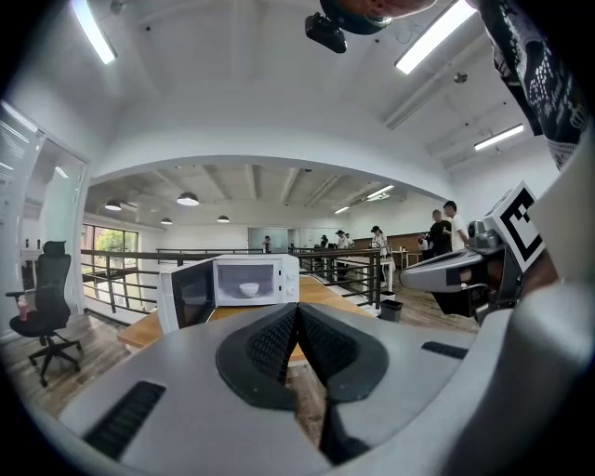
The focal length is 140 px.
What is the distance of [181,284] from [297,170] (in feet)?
13.495

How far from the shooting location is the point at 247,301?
2.059 ft

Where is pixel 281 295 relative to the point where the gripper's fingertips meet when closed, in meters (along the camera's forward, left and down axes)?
(0.555, 0.080, 0.238)

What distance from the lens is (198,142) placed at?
1348 mm

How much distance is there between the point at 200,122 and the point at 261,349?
96.46 inches

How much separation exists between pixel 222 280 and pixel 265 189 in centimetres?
473.0

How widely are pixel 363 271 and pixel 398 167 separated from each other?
1995 millimetres

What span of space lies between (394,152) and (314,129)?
5.275 feet

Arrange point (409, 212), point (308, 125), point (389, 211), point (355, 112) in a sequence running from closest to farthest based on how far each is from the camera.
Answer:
point (308, 125), point (355, 112), point (409, 212), point (389, 211)

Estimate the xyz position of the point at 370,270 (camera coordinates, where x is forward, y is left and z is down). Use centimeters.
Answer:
(189.6, -110.6, 49.4)

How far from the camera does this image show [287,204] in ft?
17.042

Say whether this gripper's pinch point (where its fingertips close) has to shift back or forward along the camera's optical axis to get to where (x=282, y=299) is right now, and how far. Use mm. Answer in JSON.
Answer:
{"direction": "forward", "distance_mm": 540}

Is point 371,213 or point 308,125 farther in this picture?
point 371,213

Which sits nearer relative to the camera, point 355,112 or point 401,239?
point 355,112

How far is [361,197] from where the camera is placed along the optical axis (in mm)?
4826

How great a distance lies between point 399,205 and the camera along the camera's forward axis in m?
4.420

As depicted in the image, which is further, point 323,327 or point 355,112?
point 355,112

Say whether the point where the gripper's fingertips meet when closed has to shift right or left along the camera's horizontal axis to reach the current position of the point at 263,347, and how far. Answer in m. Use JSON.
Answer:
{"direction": "left", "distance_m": 0.026}

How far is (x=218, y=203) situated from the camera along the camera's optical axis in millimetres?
4791

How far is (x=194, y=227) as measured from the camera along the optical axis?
453.5 cm

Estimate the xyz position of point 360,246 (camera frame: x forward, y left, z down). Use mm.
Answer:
(5033, -2456, 384)

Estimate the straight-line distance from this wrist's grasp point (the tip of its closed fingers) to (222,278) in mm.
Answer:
656

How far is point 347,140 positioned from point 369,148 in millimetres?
434

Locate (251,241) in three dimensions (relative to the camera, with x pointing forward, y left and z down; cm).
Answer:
(492.2, 159.6, 16.2)

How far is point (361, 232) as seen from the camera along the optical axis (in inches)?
205.31

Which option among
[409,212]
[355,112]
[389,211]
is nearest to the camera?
[355,112]

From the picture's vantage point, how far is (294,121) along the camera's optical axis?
5.425 ft
